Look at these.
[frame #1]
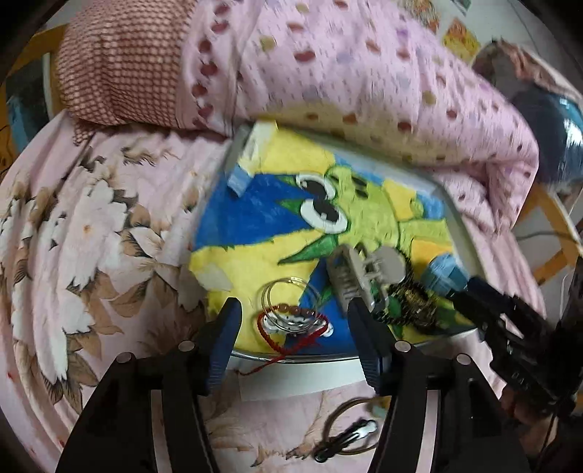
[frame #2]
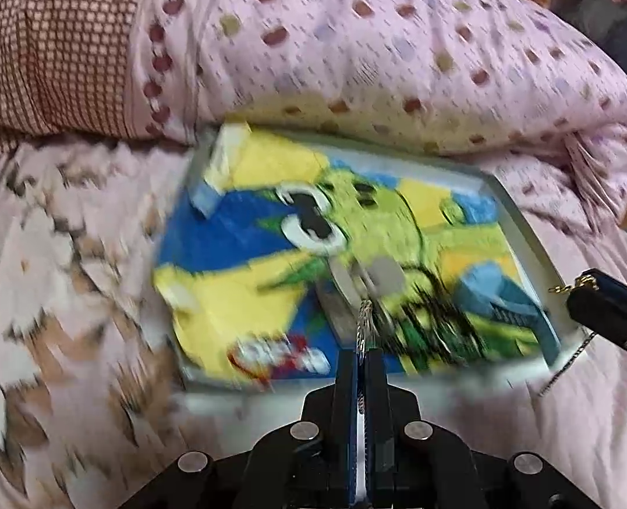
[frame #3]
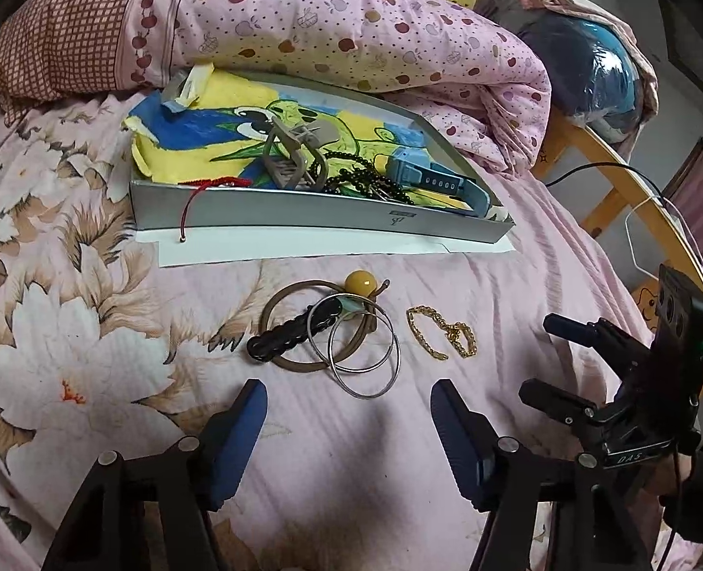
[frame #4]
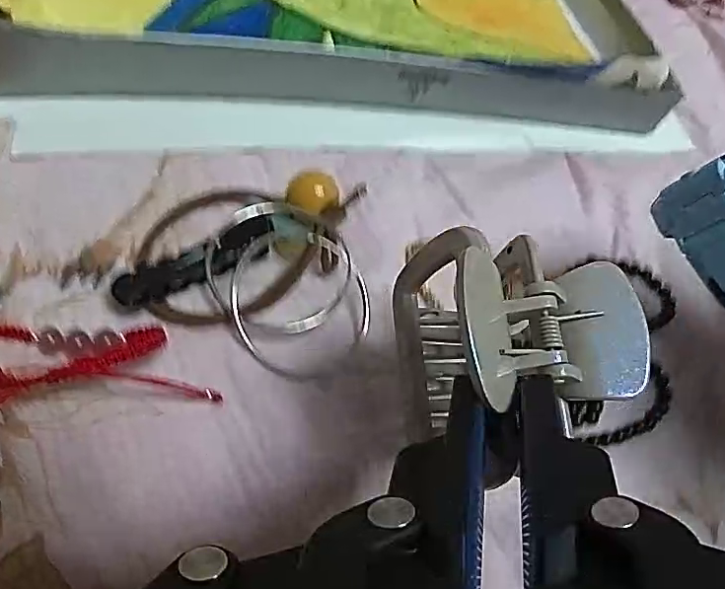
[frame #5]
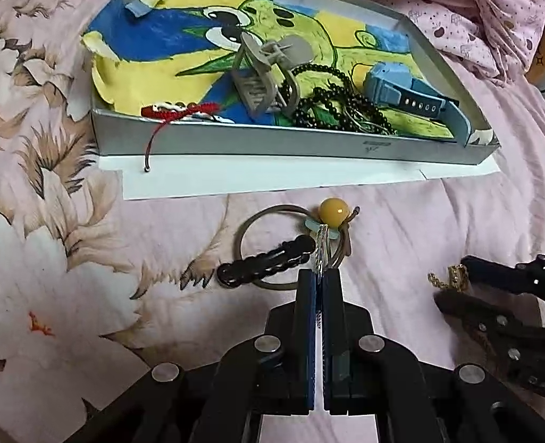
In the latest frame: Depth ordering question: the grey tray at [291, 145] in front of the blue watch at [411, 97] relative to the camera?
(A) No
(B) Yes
B
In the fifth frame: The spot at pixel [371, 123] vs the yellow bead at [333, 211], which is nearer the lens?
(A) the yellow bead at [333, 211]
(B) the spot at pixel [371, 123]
A
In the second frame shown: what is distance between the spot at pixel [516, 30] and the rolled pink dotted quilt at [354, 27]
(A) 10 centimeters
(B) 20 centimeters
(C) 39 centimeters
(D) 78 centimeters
B
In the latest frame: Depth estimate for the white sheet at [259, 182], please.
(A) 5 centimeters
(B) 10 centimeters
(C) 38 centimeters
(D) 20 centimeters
D
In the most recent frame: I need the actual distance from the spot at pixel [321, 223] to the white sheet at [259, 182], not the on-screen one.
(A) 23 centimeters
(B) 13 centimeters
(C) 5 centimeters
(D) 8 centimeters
C
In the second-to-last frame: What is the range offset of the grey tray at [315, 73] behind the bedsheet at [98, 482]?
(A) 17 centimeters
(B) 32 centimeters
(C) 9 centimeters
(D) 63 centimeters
C
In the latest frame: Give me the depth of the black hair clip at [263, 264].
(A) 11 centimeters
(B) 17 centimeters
B
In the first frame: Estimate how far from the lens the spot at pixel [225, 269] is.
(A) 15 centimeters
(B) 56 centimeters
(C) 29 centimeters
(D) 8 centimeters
A
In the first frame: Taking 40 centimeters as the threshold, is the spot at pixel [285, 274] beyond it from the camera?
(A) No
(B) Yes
A
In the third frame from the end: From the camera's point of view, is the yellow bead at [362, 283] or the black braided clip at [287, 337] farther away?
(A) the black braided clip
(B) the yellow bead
B
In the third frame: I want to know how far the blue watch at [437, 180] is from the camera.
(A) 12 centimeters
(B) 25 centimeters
B
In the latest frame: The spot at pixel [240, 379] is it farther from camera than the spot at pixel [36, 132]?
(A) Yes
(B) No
B
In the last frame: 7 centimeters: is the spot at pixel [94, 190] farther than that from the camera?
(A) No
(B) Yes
B
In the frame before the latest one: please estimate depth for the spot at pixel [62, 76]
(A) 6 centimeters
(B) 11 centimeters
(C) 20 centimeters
C
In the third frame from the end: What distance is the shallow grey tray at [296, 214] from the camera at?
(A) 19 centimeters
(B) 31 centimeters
A
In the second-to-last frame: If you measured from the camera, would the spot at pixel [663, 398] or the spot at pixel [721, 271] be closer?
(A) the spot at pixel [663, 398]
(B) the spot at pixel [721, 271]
B
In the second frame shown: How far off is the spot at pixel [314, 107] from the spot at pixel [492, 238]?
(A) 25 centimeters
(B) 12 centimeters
A
